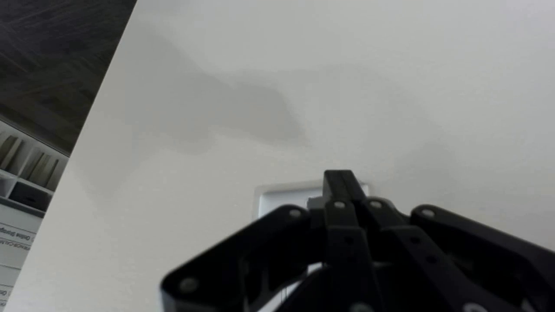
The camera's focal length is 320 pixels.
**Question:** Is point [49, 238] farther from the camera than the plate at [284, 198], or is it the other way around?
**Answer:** The more distant is point [49, 238].

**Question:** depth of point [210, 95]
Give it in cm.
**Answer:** Approximately 30.4 centimeters.

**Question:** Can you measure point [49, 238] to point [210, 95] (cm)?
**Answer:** Just about 18.7 centimeters.

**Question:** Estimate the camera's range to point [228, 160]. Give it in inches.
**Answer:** Looks like 10.2 inches.

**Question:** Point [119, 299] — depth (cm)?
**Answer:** Roughly 22.5 centimeters.

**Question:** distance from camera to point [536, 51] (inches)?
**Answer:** Roughly 8.9 inches from the viewpoint.

